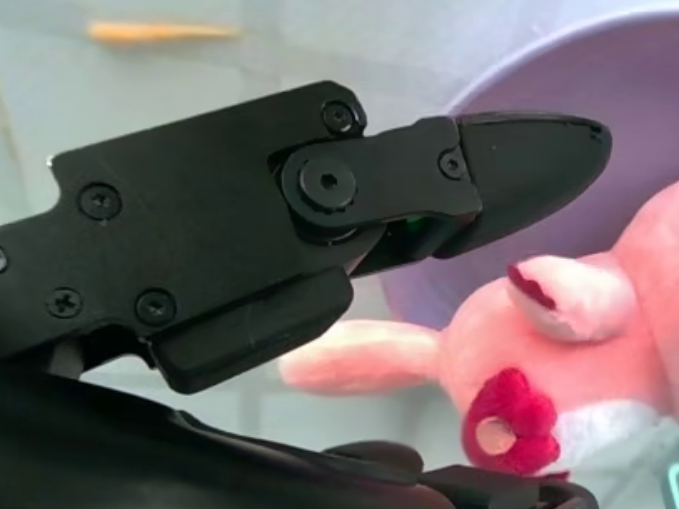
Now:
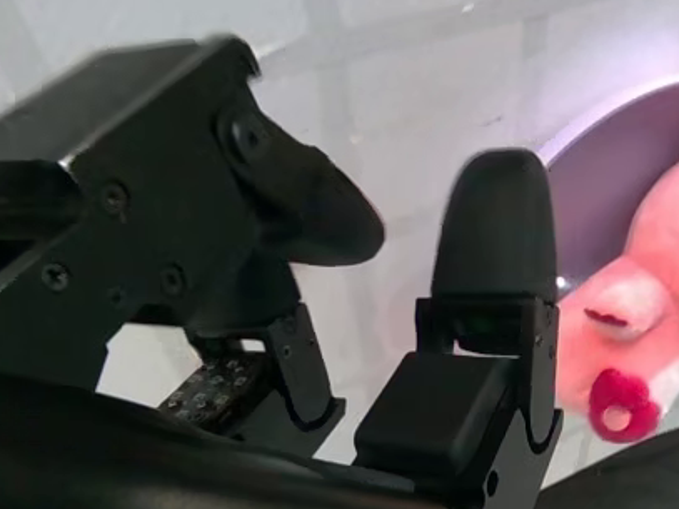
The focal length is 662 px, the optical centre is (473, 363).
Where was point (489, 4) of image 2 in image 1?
out of view
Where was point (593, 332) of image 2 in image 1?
[516, 312]
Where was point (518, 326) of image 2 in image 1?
moved
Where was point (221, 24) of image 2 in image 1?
out of view
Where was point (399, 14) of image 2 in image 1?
out of view
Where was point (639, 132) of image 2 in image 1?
out of view
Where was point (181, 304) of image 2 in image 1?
on the gripper
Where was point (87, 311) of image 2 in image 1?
on the gripper
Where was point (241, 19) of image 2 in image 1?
out of view
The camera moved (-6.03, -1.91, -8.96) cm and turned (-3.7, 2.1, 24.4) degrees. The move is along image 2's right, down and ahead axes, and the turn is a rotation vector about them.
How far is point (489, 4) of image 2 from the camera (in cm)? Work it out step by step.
In image 1: out of view, so can't triangulate
Depth: about 23.8 cm
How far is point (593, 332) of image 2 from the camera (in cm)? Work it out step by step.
In image 1: (516, 312)
Lens distortion: small
With the camera's turn undone = (516, 312) rotated by (3.7, -2.1, -24.4) degrees = (459, 262)
Parallax in x = 459 - 593 = -134 px
Pixels from centre = 459 - 473 = -14 px
Depth = (focal length * move right - pixels from centre * move ahead) / parallax = (662 * (-6.03) - (-14) * (-8.96)) / (-134) = (-3991.86 - 125.44) / (-134) = -4117.3 / (-134) = 30.7 cm
